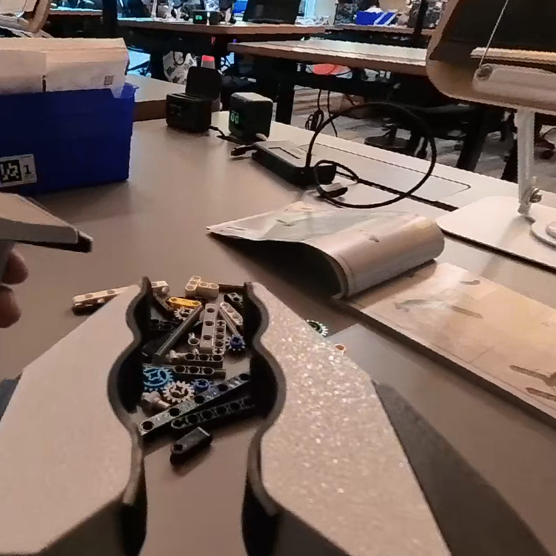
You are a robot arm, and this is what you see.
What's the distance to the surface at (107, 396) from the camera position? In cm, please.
8.3
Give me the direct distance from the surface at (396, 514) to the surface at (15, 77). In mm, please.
496
